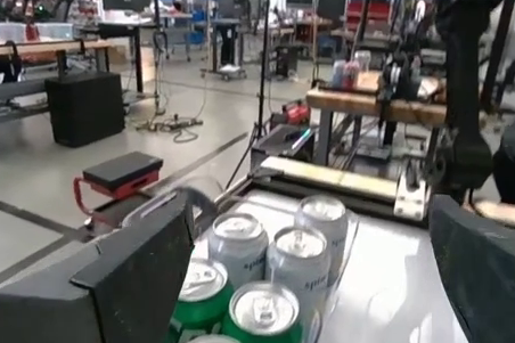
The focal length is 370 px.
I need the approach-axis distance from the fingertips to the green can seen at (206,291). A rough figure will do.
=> ~0.14 metres
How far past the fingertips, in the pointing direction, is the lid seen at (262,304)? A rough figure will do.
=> ~0.13 metres
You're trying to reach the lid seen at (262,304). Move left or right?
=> Left
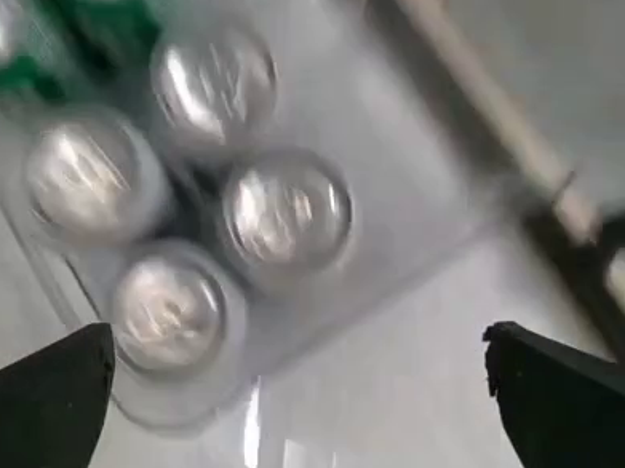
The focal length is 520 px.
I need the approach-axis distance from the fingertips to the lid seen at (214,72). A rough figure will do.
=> ~0.14 metres
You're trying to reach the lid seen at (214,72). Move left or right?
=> Left
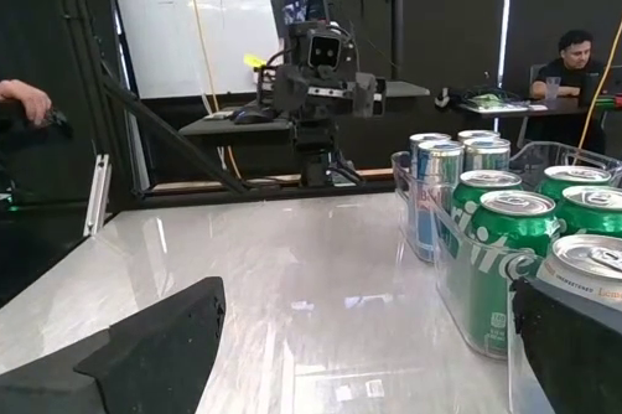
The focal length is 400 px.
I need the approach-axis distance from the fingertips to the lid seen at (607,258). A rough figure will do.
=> ~0.11 metres
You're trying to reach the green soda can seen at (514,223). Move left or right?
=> Right
